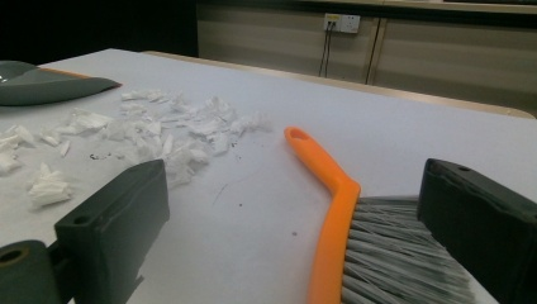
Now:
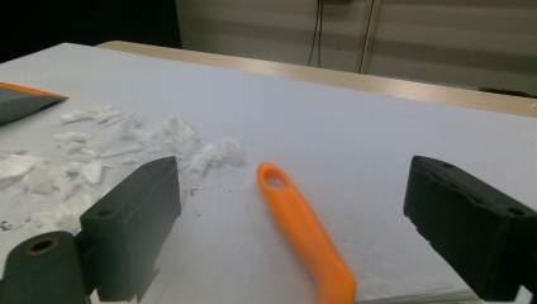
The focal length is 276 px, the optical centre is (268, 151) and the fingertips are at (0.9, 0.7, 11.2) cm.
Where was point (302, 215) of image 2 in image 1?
[320, 155]
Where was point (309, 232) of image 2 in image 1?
[326, 163]
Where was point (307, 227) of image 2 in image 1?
[324, 161]
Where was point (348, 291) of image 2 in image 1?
[356, 194]
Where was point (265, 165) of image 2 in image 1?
[290, 127]
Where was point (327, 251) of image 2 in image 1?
[340, 173]
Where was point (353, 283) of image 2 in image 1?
[359, 188]
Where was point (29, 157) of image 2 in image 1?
[104, 117]
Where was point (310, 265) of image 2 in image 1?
[327, 183]
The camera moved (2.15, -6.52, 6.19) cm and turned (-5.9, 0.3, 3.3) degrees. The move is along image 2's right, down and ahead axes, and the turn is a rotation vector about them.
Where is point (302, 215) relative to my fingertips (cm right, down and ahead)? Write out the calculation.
Same point in image 1: (320, 155)
Lens distortion: small
With the camera's turn undone = (320, 155) rotated by (5.9, -0.3, -3.3) degrees = (318, 124)
Parallax in y = 124 - 215 = -91 px
Pixels from centre = 124 - 151 = -27 px
Depth = (focal length * move down - pixels from centre * move ahead) / parallax = (276 * (-6.52) - (-27) * 6.19) / (-91) = (-1799.52 - (-167.13)) / (-91) = -1632.39 / (-91) = 17.9 cm
Right of the camera = (x - centre x) * depth / focal length = (302 - 268) * 17.9 / 276 = 2.2 cm
Down from the camera = (y - centre y) * depth / focal length = (215 - 151) * 17.9 / 276 = 4.2 cm
From the fingertips = (right, down, depth) - fingertips = (2.2, 4.2, 17.9) - (0.9, 0.7, 11.2) = (1.3, 3.5, 6.7) cm
Between the fingers? no
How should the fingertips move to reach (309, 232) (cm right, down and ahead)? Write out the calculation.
Same point in image 1: (326, 163)
Lens distortion: small
With the camera's turn undone = (326, 163) rotated by (5.9, -0.3, -3.3) degrees = (324, 131)
Parallax in y = 131 - 232 = -101 px
Pixels from centre = 131 - 151 = -20 px
Depth = (focal length * move down - pixels from centre * move ahead) / parallax = (276 * (-6.52) - (-20) * 6.19) / (-101) = (-1799.52 - (-123.8)) / (-101) = -1675.72 / (-101) = 16.6 cm
Right of the camera = (x - centre x) * depth / focal length = (309 - 268) * 16.6 / 276 = 2.5 cm
Down from the camera = (y - centre y) * depth / focal length = (232 - 151) * 16.6 / 276 = 4.9 cm
From the fingertips = (right, down, depth) - fingertips = (2.5, 4.9, 16.6) - (0.9, 0.7, 11.2) = (1.6, 4.2, 5.4) cm
Between the fingers? no
